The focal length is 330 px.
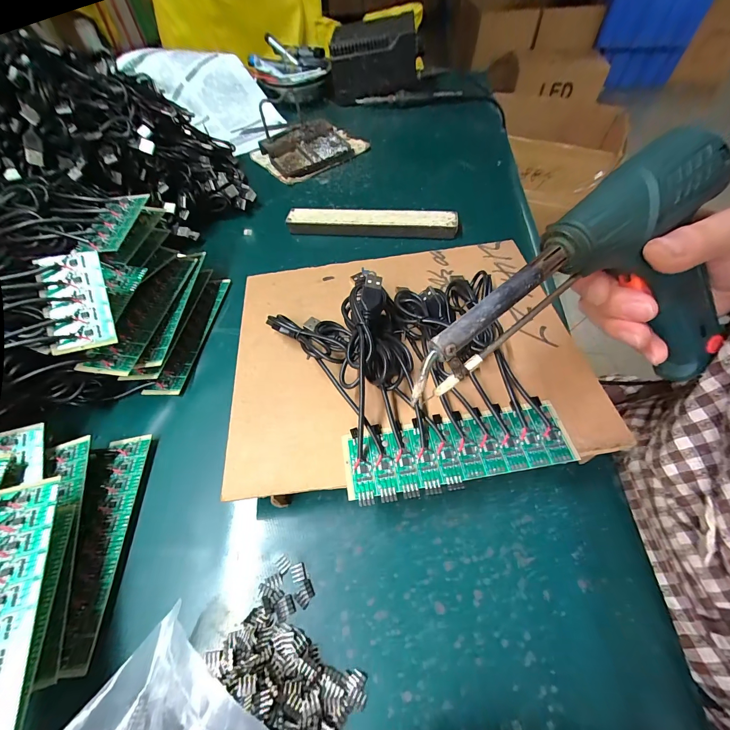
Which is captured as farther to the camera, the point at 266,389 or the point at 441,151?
the point at 441,151

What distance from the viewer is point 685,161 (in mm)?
159

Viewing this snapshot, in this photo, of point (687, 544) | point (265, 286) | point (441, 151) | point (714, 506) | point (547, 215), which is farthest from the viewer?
point (547, 215)

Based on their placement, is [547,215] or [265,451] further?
[547,215]

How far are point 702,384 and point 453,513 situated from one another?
0.589ft

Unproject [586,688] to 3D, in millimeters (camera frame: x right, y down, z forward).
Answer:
(114, 166, 170)

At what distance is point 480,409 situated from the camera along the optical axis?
224mm

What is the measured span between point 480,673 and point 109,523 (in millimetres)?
251

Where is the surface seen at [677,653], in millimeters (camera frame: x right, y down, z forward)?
(166, 154, 176)

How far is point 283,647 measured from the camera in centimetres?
18.5

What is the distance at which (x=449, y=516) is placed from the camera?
0.22 m

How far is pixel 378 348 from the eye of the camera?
0.22 metres

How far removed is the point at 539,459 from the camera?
0.662 ft

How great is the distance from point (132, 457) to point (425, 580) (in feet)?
0.76

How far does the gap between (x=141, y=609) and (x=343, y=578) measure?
0.407 ft

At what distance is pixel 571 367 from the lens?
0.788 ft

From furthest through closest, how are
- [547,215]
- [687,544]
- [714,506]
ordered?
[547,215], [687,544], [714,506]

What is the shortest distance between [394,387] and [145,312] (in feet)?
0.77

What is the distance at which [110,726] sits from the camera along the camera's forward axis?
6.13 inches

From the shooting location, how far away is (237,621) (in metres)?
0.20

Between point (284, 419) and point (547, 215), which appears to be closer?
point (284, 419)

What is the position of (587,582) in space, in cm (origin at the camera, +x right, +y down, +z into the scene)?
(13.1, 12.8, 19.5)

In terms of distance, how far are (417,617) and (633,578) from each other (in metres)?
0.13
